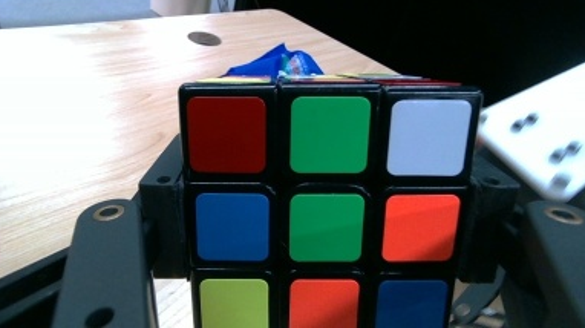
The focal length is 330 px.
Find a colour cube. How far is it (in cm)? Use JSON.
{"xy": [328, 158], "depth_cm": 7.2}
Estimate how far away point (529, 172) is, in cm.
15.3
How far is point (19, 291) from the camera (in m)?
0.063
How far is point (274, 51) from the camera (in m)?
0.378
